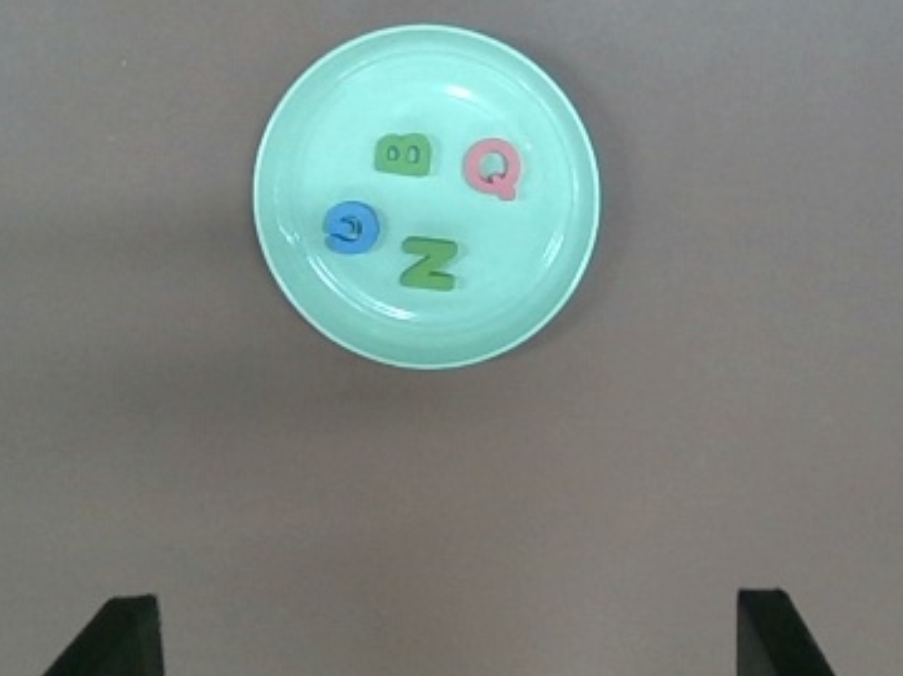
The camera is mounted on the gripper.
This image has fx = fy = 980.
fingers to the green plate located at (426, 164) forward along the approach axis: 42.0 cm.
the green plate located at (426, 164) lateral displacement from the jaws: Left 3.7 cm.
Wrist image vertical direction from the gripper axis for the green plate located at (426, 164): Up.
